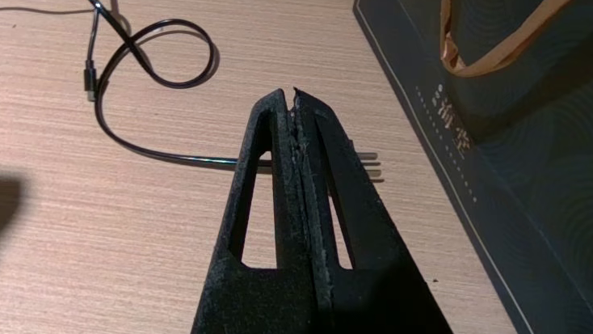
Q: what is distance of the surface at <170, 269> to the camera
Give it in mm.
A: 280
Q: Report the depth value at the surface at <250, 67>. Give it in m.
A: 0.377
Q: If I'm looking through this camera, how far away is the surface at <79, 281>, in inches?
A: 10.7
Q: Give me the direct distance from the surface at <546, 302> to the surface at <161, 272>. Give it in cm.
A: 18.7
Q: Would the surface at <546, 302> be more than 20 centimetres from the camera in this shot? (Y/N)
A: Y.
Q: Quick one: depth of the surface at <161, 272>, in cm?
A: 27.8
